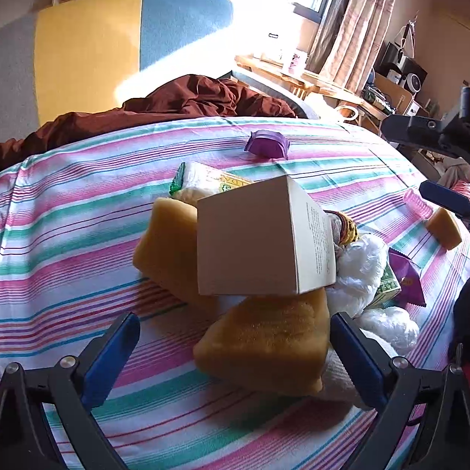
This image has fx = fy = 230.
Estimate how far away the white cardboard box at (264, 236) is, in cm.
10.0
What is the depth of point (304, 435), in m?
0.114
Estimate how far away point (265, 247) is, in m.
0.094
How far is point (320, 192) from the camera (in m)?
0.289
